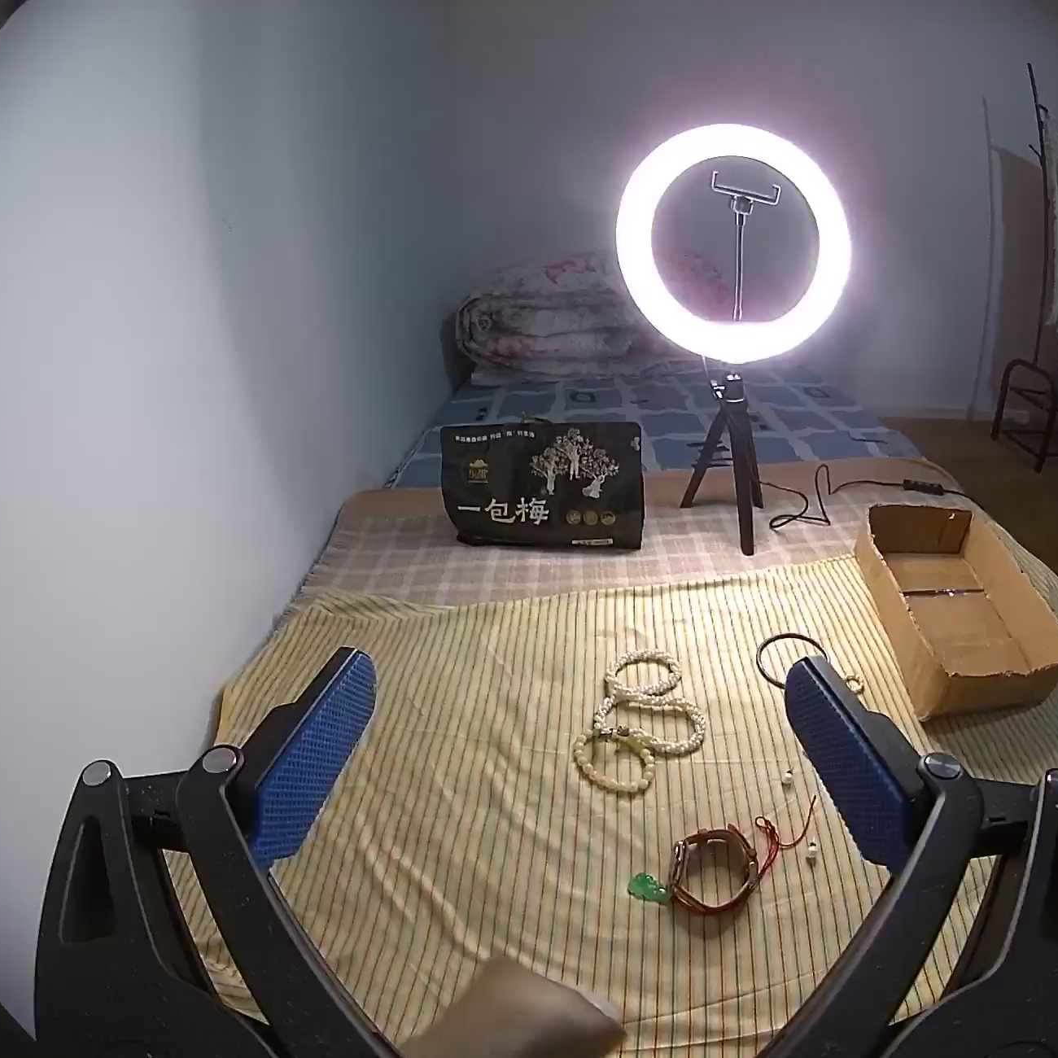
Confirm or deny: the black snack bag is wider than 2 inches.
yes
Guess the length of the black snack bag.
9.3 inches
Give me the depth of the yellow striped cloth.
11.3 inches
